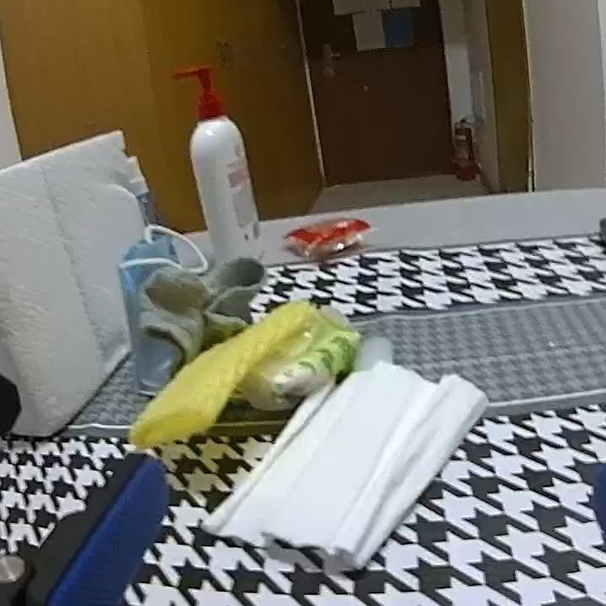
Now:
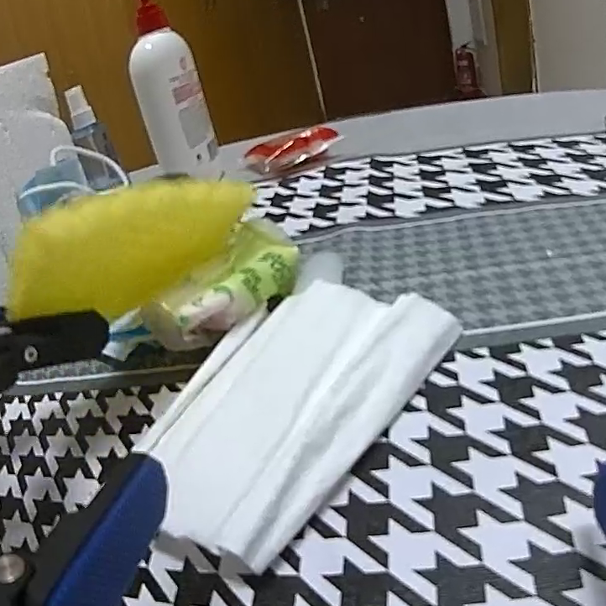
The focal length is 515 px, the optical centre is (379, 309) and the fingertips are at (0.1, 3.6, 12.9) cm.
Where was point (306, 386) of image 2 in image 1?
[383, 440]
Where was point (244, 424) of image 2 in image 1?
[339, 466]
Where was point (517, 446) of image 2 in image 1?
[532, 483]
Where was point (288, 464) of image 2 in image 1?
[379, 493]
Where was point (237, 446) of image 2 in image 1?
[336, 482]
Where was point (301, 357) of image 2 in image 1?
[376, 419]
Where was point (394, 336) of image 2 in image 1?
[443, 406]
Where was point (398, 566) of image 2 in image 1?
[456, 560]
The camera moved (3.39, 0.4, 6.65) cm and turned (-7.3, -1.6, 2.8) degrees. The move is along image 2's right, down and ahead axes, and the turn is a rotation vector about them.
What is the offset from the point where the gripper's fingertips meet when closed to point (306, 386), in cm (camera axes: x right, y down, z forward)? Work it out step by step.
Same point in image 1: (383, 440)
Lens distortion: small
Without the rotation = (383, 440) rotated by (7.3, 1.6, -2.8) degrees = (402, 371)
Parallax in x = 402 - 306 = 96 px
Pixels from centre = 402 - 379 = 23 px
Depth = (focal length * move right - pixels from centre * move ahead) / parallax = (515 * 3.39 - 23 * 6.65) / 96 = (1745.85 - 152.95) / 96 = 1592.9 / 96 = 16.6 cm
Right of the camera = (x - centre x) * depth / focal length = (306 - 379) * 16.6 / 515 = -2.4 cm
Down from the camera = (y - centre y) * depth / focal length = (386 - 309) * 16.6 / 515 = 2.5 cm
Offset = (right, down, depth) - fingertips = (-2.4, 2.5, 16.6) - (0.1, 3.6, 12.9) = (-2.5, -1.1, 3.7) cm
Between the fingers? no
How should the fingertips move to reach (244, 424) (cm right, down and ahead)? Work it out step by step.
Same point in image 1: (339, 466)
Lens distortion: small
Without the rotation = (339, 466) rotated by (7.3, 1.6, -2.8) degrees = (360, 398)
Parallax in x = 360 - 244 = 116 px
Pixels from centre = 360 - 379 = -19 px
Depth = (focal length * move right - pixels from centre * move ahead) / parallax = (515 * 3.39 - (-19) * 6.65) / 116 = (1745.85 - (-126.35)) / 116 = 1872.2 / 116 = 16.1 cm
Right of the camera: about -4.4 cm
Down from the camera: about 3.7 cm
Offset = (right, down, depth) - fingertips = (-4.4, 3.7, 16.1) - (0.1, 3.6, 12.9) = (-4.5, 0.1, 3.2) cm
Between the fingers? no
